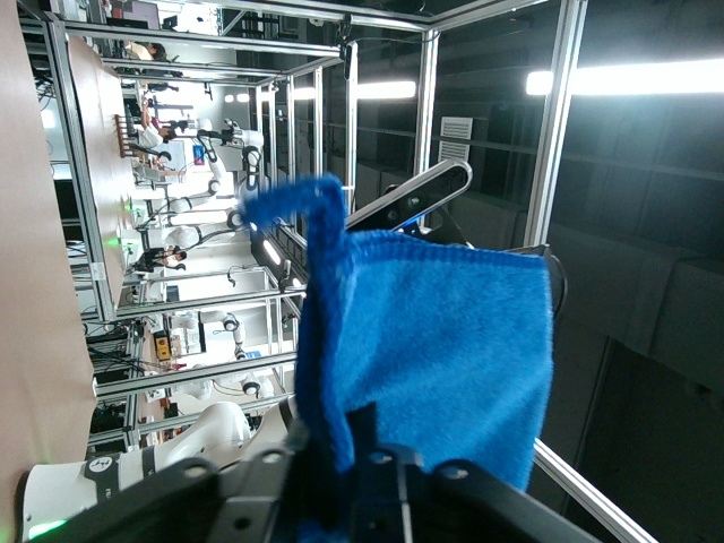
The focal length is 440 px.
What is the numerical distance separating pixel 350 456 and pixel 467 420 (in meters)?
0.046

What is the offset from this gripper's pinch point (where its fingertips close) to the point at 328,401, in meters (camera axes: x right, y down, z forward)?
(0.000, -0.029, -0.046)

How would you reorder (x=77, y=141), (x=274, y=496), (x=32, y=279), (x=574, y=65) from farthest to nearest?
1. (x=77, y=141)
2. (x=574, y=65)
3. (x=32, y=279)
4. (x=274, y=496)

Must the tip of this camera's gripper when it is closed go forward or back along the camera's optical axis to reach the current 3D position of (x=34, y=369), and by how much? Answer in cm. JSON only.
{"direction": "forward", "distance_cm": 70.1}

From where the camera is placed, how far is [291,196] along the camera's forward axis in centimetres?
11.2

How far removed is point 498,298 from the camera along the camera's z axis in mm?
149

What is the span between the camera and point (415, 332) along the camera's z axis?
14.0cm

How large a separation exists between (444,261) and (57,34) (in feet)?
6.407

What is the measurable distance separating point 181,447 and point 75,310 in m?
0.612

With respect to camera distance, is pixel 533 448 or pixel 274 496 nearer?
pixel 274 496

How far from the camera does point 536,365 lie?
15.2 cm

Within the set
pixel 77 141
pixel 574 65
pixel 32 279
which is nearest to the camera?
pixel 32 279

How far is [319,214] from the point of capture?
113mm

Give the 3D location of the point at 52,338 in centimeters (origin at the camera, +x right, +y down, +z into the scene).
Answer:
(-72.5, 14.5, 100.6)

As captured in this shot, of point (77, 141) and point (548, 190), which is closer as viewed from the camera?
point (548, 190)

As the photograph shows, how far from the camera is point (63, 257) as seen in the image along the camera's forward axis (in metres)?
1.201

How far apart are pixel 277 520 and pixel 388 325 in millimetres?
63

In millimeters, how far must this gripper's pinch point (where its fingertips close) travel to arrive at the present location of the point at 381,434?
36

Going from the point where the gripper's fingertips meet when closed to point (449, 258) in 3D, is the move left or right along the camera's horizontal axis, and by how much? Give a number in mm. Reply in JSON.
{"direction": "right", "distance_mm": 38}

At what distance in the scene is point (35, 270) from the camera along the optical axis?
95.0cm

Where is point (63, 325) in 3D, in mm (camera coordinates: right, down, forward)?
(-775, 126, 1116)

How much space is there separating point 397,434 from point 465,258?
6.1 cm

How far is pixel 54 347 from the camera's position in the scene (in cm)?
101.7

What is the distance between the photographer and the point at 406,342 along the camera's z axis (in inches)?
5.48

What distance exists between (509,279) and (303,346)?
0.248 ft

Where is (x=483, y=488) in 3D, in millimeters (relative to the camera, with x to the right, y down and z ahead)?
(28, 50, 103)

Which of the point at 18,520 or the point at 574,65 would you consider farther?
the point at 574,65
